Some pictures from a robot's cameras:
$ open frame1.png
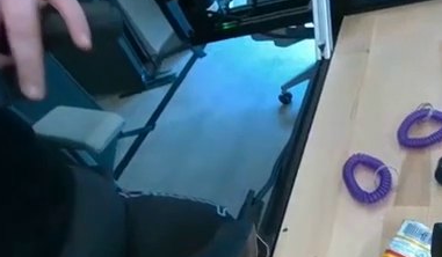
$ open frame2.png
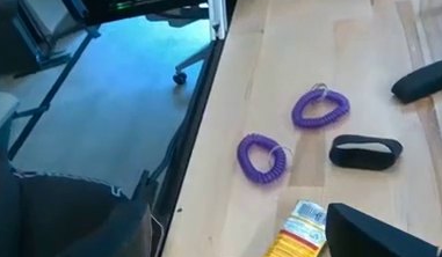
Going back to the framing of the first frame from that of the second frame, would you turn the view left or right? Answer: left
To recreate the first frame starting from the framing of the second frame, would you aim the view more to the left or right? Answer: left
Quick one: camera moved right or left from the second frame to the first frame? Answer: left
